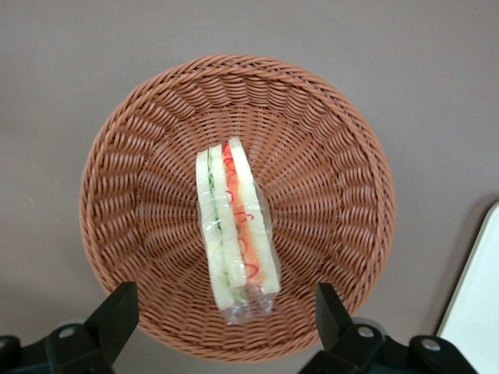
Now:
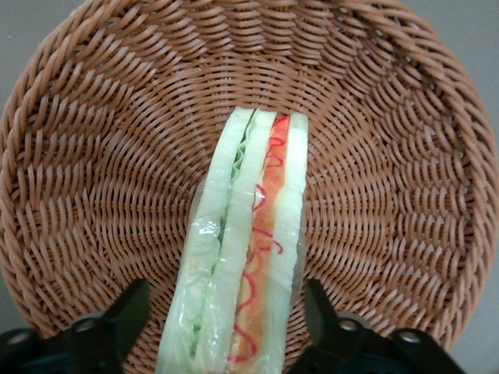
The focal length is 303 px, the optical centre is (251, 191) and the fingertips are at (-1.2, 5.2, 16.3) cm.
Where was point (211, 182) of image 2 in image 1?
[202, 202]
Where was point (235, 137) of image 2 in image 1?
[203, 171]
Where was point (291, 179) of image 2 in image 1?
[242, 177]
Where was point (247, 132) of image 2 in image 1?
[209, 165]
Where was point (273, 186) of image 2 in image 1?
[233, 187]
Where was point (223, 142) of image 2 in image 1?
[198, 177]
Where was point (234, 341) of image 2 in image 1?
[246, 269]
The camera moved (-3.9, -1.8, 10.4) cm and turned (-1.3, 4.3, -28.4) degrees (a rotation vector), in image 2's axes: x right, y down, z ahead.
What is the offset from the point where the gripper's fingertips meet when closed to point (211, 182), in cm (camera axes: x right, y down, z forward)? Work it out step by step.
In image 1: (202, 202)
Lens distortion: small
With the camera's turn undone = (202, 202) rotated by (1.3, -4.3, 28.4) degrees = (182, 165)
Shift in x = 182 - 211 = -29 px
Pixels from centre = 182 - 251 = -69 px
Depth = (focal length × move right - pixels from centre × move ahead) / shift = (303 × (-3.9) - (-69) × 10.4) / (-29) = (-1181.7 - (-717.6)) / (-29) = -464.1 / (-29) = 16.0 cm
Right of the camera = (x - centre x) × depth / focal length = (211 - 251) × 16.0 / 303 = -2.1 cm
Down from the camera = (y - centre y) × depth / focal length = (182 - 191) × 16.0 / 303 = -0.5 cm
From the fingertips = (right, down, depth) - fingertips = (-2.1, -0.5, 16.0) - (-1.2, 5.2, 16.3) = (-0.9, -5.7, -0.3) cm
Between the fingers? no
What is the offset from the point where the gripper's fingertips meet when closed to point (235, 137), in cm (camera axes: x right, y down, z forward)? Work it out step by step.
In image 1: (203, 171)
Lens distortion: small
With the camera's turn undone = (203, 171) rotated by (1.3, -4.3, 28.4) degrees = (197, 138)
Shift in x = 197 - 235 = -38 px
Pixels from centre = 197 - 251 = -54 px
Depth = (focal length × move right - pixels from centre × move ahead) / shift = (303 × (-3.9) - (-54) × 10.4) / (-38) = (-1181.7 - (-561.6)) / (-38) = -620.1 / (-38) = 16.3 cm
Right of the camera = (x - centre x) × depth / focal length = (235 - 251) × 16.3 / 303 = -0.9 cm
Down from the camera = (y - centre y) × depth / focal length = (137 - 191) × 16.3 / 303 = -2.9 cm
From the fingertips = (right, down, depth) - fingertips = (-0.9, -2.9, 16.3) - (-1.2, 5.2, 16.3) = (0.3, -8.1, 0.0) cm
Between the fingers? no
